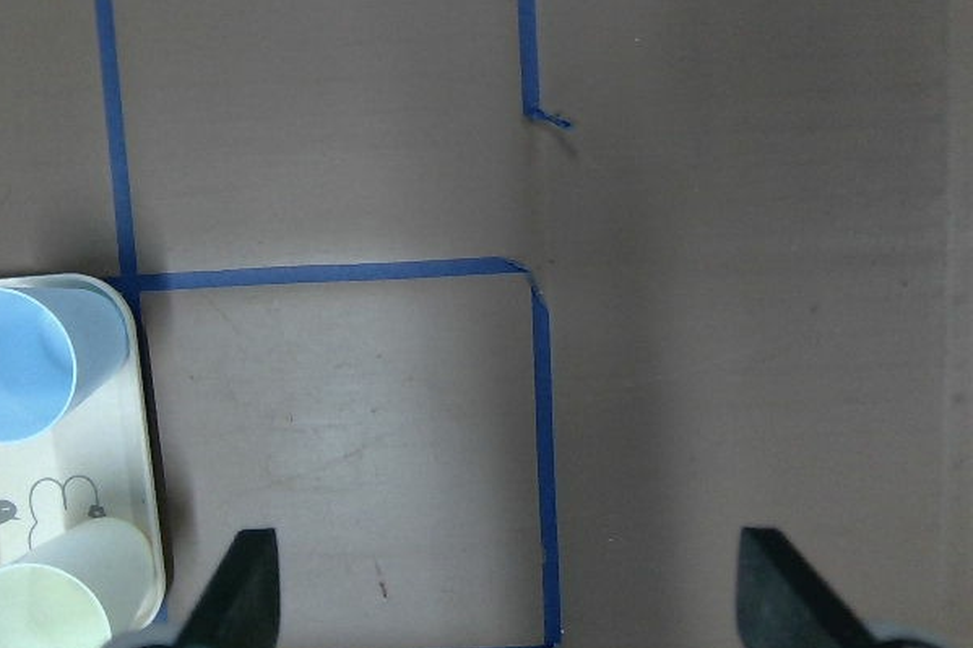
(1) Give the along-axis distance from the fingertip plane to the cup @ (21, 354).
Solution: 11 inches.
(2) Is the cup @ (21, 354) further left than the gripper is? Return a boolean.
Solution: True
